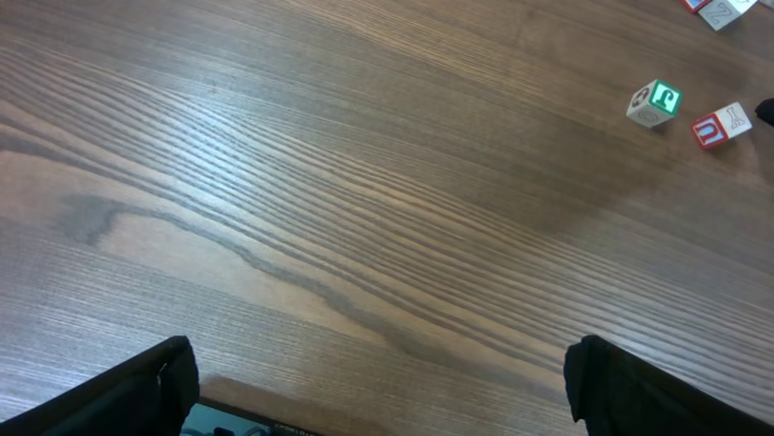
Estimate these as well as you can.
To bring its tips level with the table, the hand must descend 25.3 cm.
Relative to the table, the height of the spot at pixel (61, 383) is 0.0 cm.
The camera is 35.2 cm above the table.
